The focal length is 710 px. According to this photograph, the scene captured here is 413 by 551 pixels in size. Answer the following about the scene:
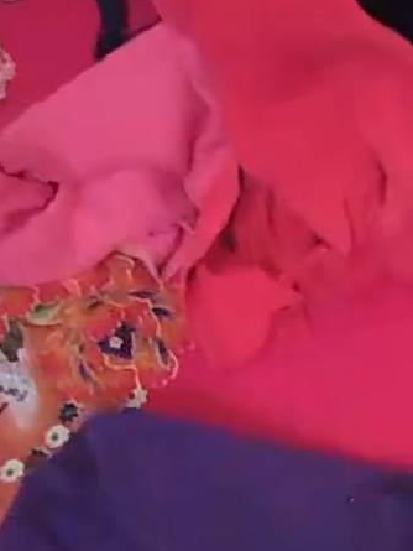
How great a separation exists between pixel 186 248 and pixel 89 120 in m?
0.141

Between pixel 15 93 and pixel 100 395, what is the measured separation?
1.301 feet

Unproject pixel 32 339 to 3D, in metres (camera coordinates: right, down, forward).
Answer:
(-0.139, 0.055, 0.603)

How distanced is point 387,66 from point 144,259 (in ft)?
0.808

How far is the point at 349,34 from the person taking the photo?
1.806ft

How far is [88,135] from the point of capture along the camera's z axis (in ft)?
2.156

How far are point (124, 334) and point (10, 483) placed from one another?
142 mm

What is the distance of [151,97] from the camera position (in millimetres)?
655

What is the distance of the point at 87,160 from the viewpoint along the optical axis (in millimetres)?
651

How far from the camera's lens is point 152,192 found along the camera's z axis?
0.635 metres

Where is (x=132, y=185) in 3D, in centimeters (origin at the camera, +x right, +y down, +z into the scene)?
(-6.0, -7.3, 64.0)

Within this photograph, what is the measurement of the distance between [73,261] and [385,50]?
301 mm

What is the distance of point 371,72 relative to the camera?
1.832 ft

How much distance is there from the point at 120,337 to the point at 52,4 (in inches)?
18.24

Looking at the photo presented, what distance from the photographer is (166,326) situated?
0.583m

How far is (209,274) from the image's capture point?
58.3 cm

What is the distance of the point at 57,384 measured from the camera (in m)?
0.570

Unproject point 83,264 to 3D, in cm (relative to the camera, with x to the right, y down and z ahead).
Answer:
(-10.2, -0.6, 63.2)
